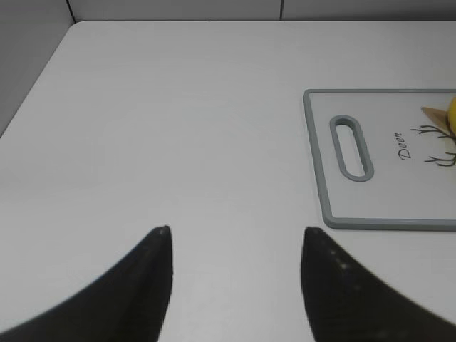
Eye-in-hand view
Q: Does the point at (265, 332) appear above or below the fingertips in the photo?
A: below
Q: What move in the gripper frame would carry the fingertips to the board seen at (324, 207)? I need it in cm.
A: 10 centimeters right; 12 centimeters down; 25 centimeters forward
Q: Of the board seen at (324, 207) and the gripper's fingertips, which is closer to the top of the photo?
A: the board seen at (324, 207)
